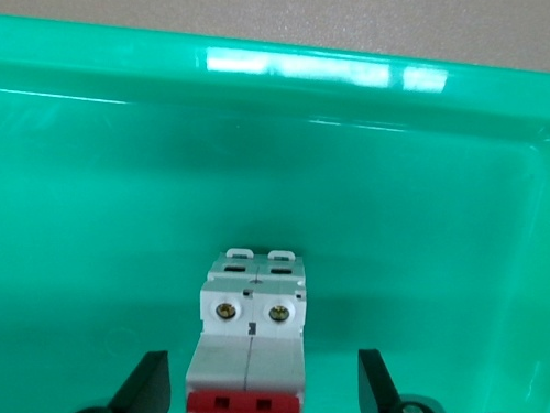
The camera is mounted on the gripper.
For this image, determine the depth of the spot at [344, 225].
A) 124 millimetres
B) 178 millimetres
B

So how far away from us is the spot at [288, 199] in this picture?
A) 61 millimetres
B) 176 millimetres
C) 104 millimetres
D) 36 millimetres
B

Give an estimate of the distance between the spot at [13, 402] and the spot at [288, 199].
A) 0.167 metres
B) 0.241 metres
A

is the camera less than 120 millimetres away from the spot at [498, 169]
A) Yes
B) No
B

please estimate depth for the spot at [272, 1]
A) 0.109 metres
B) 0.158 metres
B

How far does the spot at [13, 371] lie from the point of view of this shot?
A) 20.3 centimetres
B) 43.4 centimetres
A

